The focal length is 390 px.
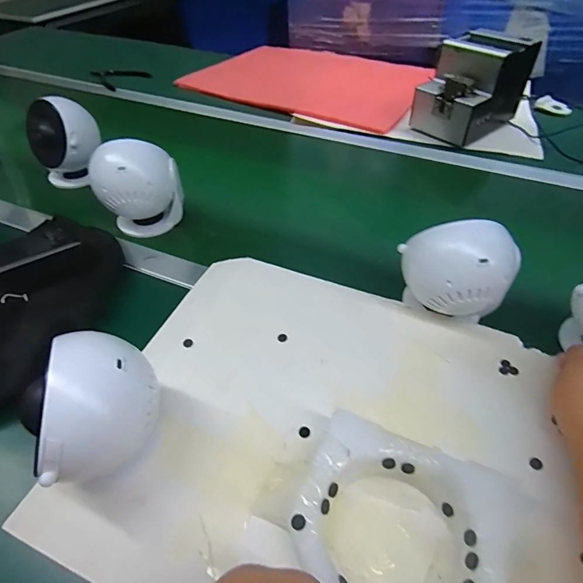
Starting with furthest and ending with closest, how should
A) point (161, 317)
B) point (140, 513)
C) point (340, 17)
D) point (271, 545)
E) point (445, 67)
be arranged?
1. point (340, 17)
2. point (445, 67)
3. point (161, 317)
4. point (140, 513)
5. point (271, 545)

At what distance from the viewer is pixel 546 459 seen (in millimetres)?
334

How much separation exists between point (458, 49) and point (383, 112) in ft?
0.91

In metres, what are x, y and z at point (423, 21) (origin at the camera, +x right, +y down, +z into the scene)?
(0.329, -0.671, 0.978)

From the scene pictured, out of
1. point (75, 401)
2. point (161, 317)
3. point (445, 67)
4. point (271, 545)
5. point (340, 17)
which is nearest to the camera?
point (75, 401)

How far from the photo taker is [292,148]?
3.705ft

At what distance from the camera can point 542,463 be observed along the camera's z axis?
1.095 ft

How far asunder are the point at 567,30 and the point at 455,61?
1.277ft

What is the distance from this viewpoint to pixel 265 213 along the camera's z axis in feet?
4.11

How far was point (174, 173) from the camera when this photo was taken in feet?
1.74

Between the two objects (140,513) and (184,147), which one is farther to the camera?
(184,147)

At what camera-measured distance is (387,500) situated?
1.035 feet

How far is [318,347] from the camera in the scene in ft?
1.37

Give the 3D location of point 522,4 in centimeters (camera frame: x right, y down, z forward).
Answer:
(51.8, -64.4, 88.1)

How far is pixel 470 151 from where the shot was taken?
73.0 centimetres

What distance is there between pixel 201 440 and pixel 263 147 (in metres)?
0.96

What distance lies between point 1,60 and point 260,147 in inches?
32.92

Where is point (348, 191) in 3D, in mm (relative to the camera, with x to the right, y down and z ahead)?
(172, -301, 1183)

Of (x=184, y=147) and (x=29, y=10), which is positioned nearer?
(x=184, y=147)

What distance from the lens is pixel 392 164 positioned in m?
1.10

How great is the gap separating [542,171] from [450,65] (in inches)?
9.91

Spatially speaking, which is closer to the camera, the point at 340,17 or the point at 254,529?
the point at 254,529

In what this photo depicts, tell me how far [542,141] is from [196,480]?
0.81m
